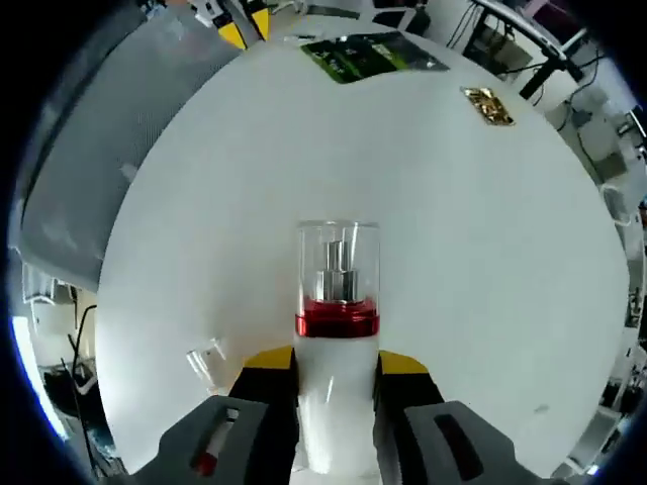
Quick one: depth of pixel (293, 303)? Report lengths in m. Somewhere near 0.14 m.
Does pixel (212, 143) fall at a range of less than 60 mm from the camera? nope
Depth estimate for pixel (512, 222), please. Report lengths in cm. Close to 15 cm.
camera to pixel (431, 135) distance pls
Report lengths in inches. Somewhere near 6 in.
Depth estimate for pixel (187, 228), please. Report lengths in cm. Roughly 14 cm.
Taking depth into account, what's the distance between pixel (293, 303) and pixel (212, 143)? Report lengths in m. Roughly 0.16 m.
